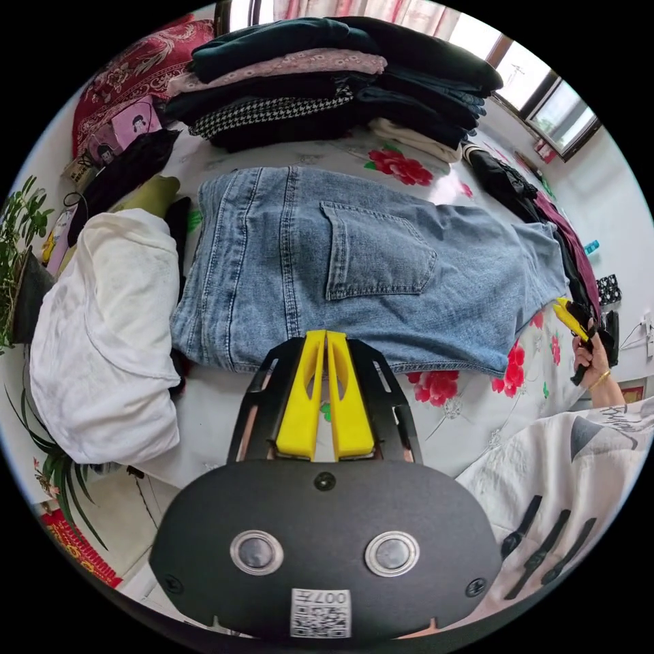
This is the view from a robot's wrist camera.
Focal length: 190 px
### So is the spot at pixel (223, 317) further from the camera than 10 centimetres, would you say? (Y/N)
Y

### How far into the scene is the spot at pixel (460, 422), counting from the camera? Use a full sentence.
The camera sees the spot at pixel (460, 422) at a depth of 29.1 centimetres.

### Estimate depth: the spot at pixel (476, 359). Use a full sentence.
Along the camera's viewing axis, the spot at pixel (476, 359) is 27.5 centimetres out.

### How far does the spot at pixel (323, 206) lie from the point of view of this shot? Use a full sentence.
The spot at pixel (323, 206) sits 27.4 centimetres from the camera.

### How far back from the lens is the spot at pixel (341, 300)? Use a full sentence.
The camera sees the spot at pixel (341, 300) at a depth of 28.6 centimetres.

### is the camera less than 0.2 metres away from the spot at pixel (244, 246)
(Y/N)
N

